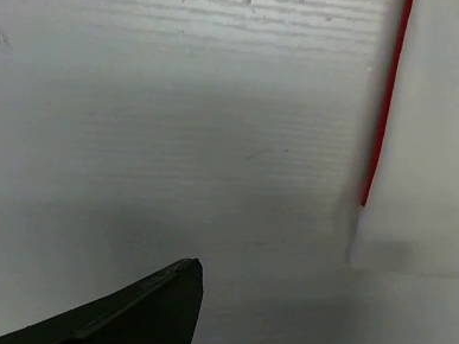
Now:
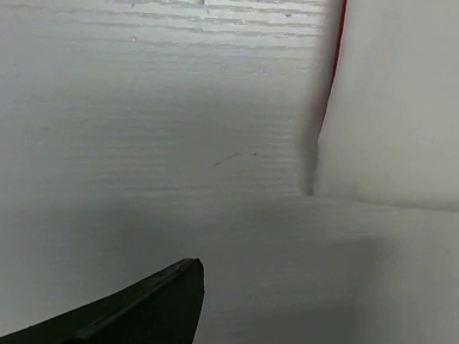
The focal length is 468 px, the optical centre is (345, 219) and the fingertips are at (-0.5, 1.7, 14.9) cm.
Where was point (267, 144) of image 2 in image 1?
[299, 141]
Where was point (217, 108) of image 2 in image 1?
[255, 104]
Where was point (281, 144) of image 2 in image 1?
[314, 141]
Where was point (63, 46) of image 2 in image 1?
[113, 36]
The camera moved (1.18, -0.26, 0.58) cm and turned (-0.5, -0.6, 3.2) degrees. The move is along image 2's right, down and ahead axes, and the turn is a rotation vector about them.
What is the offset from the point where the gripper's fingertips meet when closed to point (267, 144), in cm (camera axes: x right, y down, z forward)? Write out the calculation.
In image 1: (299, 141)
Lens distortion: small
Corrected for the turn = (299, 141) rotated by (0.5, 0.6, -3.2) degrees = (299, 139)
Parallax in x = 299 − 267 = 32 px
Pixels from centre = 299 − 345 = -46 px
Depth = (focal length × move right − pixels from centre × move ahead) / parallax = (468 × 1.18 − (-46) × 0.58) / 32 = (552.24 − (-26.68)) / 32 = 578.92 / 32 = 18.1 cm
Right of the camera = (x − centre x) × depth / focal length = (267 − 345) × 18.1 / 468 = -3.0 cm
Down from the camera = (y − centre y) × depth / focal length = (144 − 219) × 18.1 / 468 = -2.9 cm
Offset = (right, down, depth) − fingertips = (-3.0, -2.9, 18.1) − (-0.5, 1.7, 14.9) = (-2.5, -4.6, 3.2) cm
Between the fingers? no
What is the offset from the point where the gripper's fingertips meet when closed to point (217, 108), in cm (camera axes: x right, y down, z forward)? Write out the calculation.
In image 1: (255, 104)
Lens distortion: small
Corrected for the turn = (255, 104) rotated by (0.5, 0.6, -3.2) degrees = (253, 105)
Parallax in x = 253 − 217 = 36 px
Pixels from centre = 253 − 345 = -92 px
Depth = (focal length × move right − pixels from centre × move ahead) / parallax = (468 × 1.18 − (-92) × 0.58) / 36 = (552.24 − (-53.36)) / 36 = 605.6 / 36 = 16.8 cm
Right of the camera = (x − centre x) × depth / focal length = (217 − 345) × 16.8 / 468 = -4.6 cm
Down from the camera = (y − centre y) × depth / focal length = (108 − 219) × 16.8 / 468 = -4.0 cm
Offset = (right, down, depth) − fingertips = (-4.6, -4.0, 16.8) − (-0.5, 1.7, 14.9) = (-4.1, -5.7, 1.9) cm
Between the fingers? no
